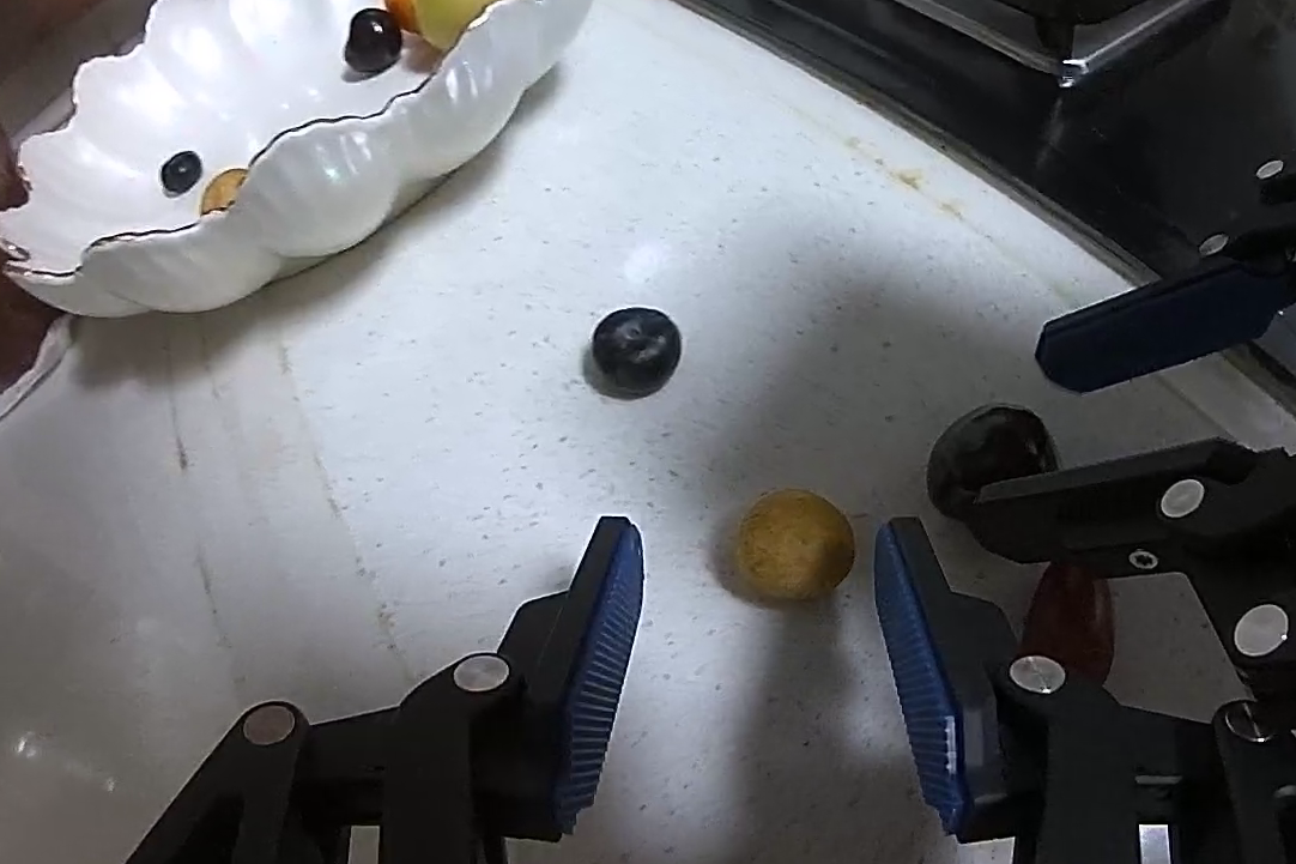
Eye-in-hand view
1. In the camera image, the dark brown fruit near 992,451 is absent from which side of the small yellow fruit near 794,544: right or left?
left
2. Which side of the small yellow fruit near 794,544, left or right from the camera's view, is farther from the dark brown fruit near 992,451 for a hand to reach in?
left
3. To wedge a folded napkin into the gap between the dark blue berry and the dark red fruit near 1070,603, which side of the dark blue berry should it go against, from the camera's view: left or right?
right
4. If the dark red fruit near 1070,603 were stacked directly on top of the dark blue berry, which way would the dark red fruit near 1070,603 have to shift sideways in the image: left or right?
left
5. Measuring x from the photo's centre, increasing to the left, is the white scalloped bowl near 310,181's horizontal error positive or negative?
positive
